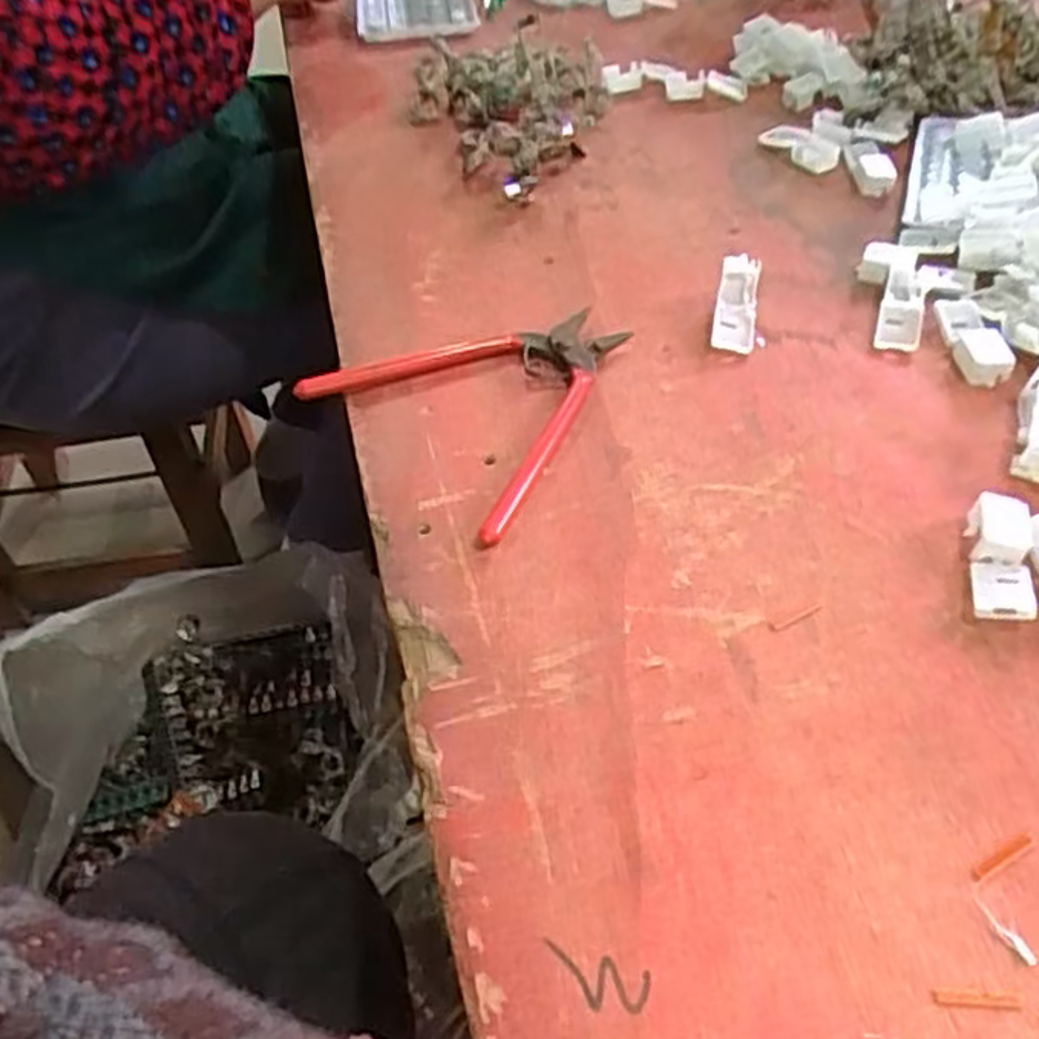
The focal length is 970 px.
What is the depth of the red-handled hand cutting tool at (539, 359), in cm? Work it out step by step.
Edge pixels: (632, 335), (483, 520)
Actual size across the view ≈ 10.7 cm
Apparent size = sqrt((632 - 483)^2 + (520 - 335)^2) = 238 px
Distance from the camera = focal length * actual size / apparent size = 970 * 10.7 / 238 = 43.6 cm
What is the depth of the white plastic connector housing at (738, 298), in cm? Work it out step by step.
Edge pixels: (744, 253), (733, 354)
Actual size across the view ≈ 5.0 cm
Apparent size = sqrt((744 - 733)^2 + (354 - 253)^2) = 102 px
Distance from the camera = focal length * actual size / apparent size = 970 * 5.0 / 102 = 47.5 cm
